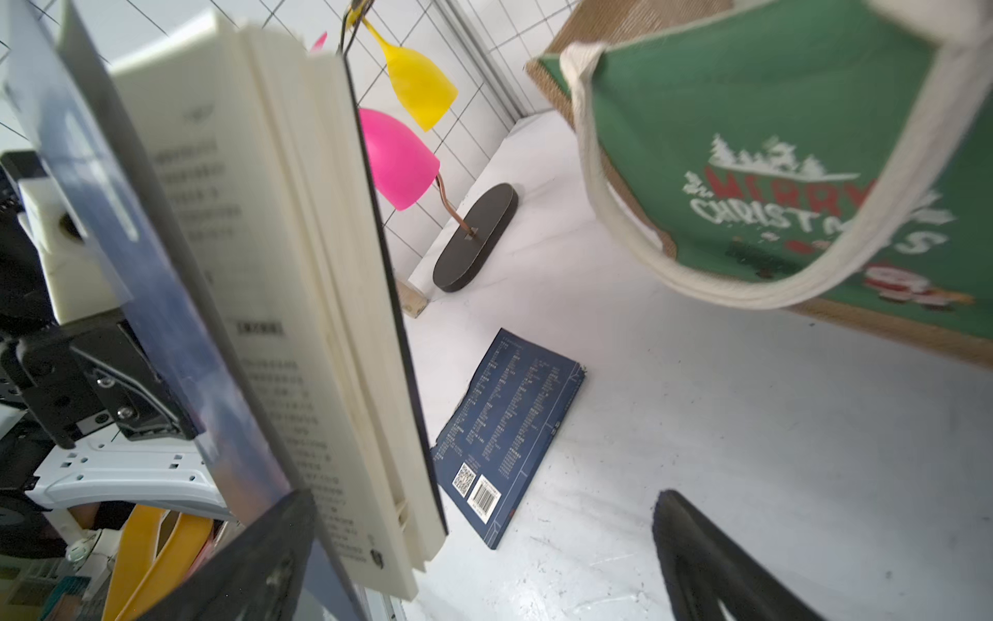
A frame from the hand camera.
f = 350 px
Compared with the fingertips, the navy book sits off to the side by 1.4 centimeters to the right.
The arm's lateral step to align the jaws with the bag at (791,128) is 12.6 centimeters to the right.
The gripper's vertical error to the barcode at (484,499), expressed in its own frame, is 22.6 centimeters down.
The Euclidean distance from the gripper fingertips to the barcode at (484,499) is 28.3 centimeters.
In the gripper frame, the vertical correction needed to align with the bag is 8.7 centimeters up.
